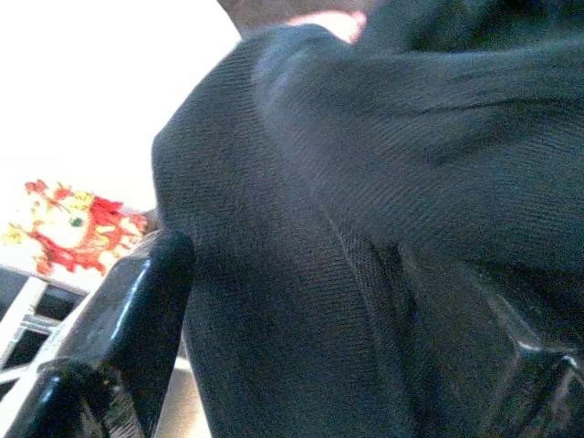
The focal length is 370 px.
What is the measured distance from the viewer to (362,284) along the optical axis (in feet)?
0.292

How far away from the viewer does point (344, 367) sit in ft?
0.308

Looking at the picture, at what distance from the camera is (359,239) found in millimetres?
85

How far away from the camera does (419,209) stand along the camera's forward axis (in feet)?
0.215

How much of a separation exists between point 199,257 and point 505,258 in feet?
0.247

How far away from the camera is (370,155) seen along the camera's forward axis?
6.9 centimetres

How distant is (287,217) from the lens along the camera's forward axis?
0.098m

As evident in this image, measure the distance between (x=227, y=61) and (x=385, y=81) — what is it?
5.4 centimetres

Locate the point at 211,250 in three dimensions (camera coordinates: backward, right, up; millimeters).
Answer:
(-105, -23, -10)

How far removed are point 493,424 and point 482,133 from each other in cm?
4.8

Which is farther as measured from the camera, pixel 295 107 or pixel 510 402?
pixel 295 107

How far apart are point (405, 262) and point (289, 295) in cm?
3.2

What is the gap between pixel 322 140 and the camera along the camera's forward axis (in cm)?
7.8

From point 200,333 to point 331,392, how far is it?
0.038 meters

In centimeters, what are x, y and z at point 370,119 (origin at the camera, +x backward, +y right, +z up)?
(-6.8, 1.4, 1.8)

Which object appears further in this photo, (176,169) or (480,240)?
(176,169)

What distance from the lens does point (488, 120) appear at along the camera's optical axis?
6.0 centimetres

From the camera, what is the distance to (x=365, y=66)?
0.228ft

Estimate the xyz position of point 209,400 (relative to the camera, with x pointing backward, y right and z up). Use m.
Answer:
(-0.095, -0.022, -0.048)

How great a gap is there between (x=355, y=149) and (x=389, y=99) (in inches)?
0.43

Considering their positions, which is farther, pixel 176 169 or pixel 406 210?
pixel 176 169
